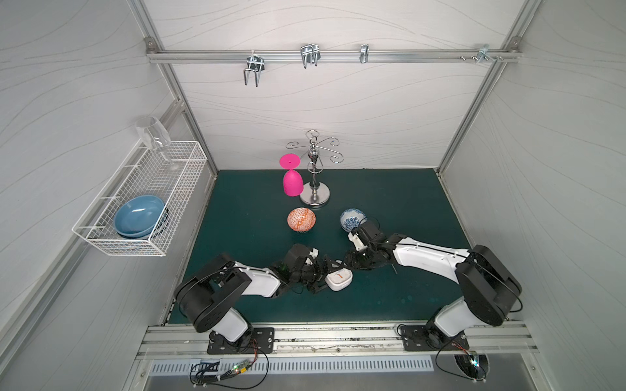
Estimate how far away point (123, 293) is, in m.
0.68
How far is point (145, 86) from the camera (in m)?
0.77
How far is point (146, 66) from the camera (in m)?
0.79
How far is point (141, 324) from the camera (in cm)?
74.0
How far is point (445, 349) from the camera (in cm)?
73.3
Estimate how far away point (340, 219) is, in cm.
99.2
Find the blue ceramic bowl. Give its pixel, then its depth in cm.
(137, 217), 62.7 cm
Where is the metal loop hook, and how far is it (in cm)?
(310, 54), 77.7 cm
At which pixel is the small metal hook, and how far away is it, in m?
(364, 55), 0.794 m
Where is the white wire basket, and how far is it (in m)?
(139, 212), 0.631 m
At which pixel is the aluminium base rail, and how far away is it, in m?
(290, 338), 0.761 m
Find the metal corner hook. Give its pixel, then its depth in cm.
(483, 53), 77.7 cm
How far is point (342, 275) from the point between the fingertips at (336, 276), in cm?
2.3
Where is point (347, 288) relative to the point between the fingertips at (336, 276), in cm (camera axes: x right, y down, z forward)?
3.9, 4.4, 0.2
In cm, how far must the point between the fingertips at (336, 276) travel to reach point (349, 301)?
9.4
